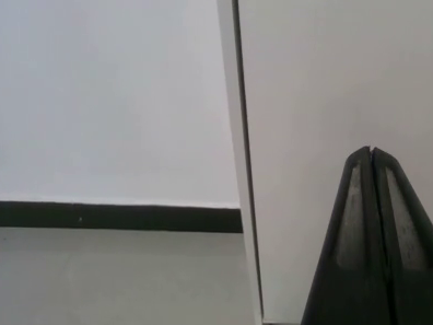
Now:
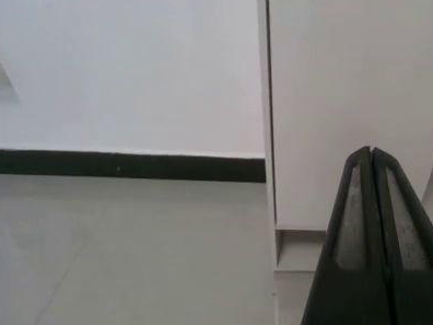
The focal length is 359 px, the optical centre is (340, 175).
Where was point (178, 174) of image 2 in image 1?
[151, 226]
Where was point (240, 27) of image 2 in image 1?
[219, 64]
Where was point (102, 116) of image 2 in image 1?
[55, 163]
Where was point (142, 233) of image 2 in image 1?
[102, 305]
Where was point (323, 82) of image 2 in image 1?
[321, 172]
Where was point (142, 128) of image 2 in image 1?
[105, 176]
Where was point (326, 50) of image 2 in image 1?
[326, 133]
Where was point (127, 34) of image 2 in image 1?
[78, 70]
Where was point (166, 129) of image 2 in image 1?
[134, 178]
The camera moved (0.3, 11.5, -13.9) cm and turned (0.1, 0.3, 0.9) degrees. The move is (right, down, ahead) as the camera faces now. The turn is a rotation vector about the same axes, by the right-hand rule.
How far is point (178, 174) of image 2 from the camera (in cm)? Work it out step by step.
Match in image 1: (151, 226)
Lens distortion: small
Corrected for the turn = (151, 226) rotated by (-0.1, -0.3, -0.9) degrees = (149, 230)
Parallax in y = 230 - 174 = 56 px
Pixels from centre = 230 - 175 = 55 px
Depth = (focal length * move down - pixels from centre * move ahead) / parallax = (359 * 11.5 - 55 * (-13.9)) / 56 = (4128.5 - (-764.5)) / 56 = 4893 / 56 = 87.4 cm
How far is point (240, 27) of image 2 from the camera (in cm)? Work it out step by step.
Match in image 1: (219, 64)
Lens distortion: small
Corrected for the turn = (219, 64) rotated by (-0.1, -0.3, -0.9) degrees = (215, 66)
Parallax in y = 66 - 27 = 39 px
Pixels from centre = 66 - 175 = -109 px
Depth = (focal length * move down - pixels from centre * move ahead) / parallax = (359 * 11.5 - (-109) * (-13.9)) / 39 = (4128.5 - 1515.1) / 39 = 2613.4 / 39 = 67.0 cm
